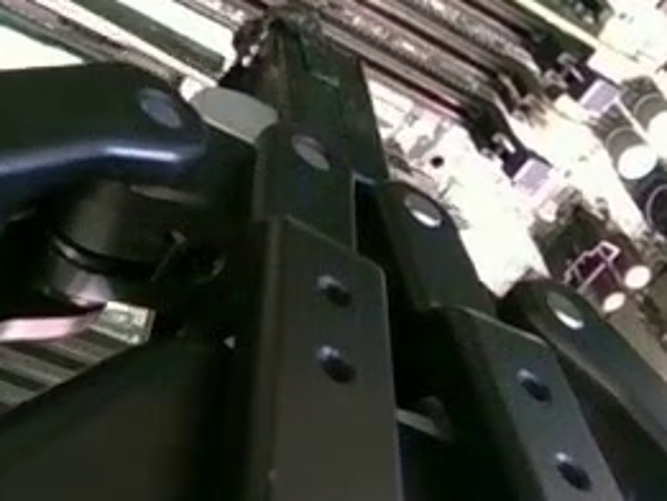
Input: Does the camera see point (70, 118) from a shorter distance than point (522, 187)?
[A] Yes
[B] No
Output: A
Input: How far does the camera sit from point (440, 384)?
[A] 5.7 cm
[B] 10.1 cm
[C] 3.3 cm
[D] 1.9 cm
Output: B
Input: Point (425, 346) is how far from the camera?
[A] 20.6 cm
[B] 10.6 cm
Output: B
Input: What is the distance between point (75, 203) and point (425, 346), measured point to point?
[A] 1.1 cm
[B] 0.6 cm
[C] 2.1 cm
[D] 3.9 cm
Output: D
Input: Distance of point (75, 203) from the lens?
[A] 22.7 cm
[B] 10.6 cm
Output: B
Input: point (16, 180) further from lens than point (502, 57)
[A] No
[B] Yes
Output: A
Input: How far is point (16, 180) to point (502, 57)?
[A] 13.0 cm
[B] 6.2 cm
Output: A
